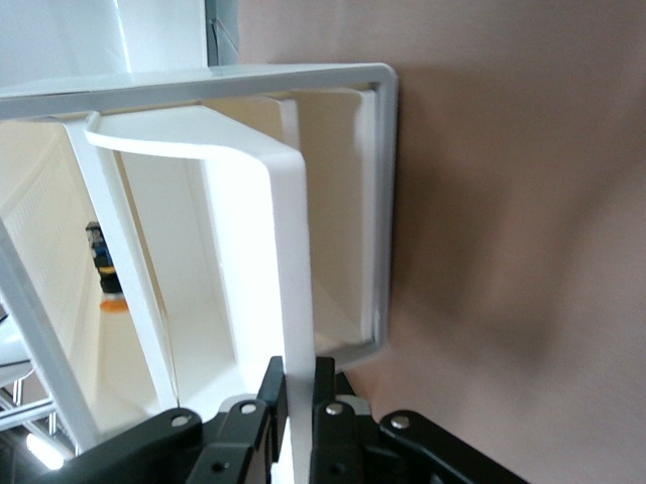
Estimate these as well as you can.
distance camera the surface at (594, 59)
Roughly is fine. About 7 inches
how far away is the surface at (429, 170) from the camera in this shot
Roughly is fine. About 12 inches
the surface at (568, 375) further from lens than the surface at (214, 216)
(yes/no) No
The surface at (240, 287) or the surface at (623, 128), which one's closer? The surface at (623, 128)
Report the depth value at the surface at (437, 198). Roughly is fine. About 12 inches
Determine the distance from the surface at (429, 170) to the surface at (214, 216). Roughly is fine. About 6 inches
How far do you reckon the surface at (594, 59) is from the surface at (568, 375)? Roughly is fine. About 7 inches
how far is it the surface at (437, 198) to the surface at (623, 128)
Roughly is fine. About 5 inches
